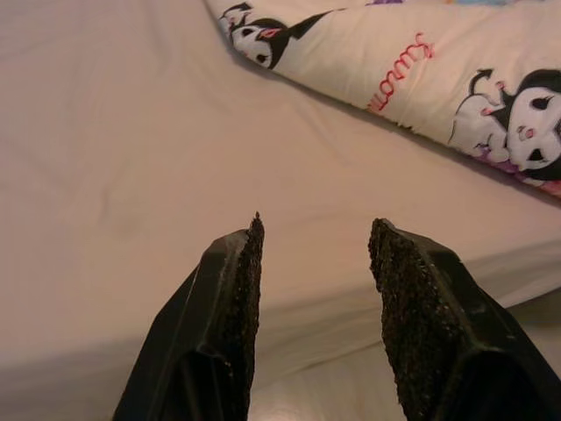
Prompt: Looking at this photo, what's the depth of the blanket @ (438,71) (m)? Leave out the unit.
Response: 0.453

Prompt: Depth of the spot at pixel (399,313) from the viewer (m)? Leave out the unit.
Response: 0.085

Prompt: So how far is the blanket @ (438,71) from the spot at pixel (311,47) (m)? Leave out the unit.
Response: 0.167

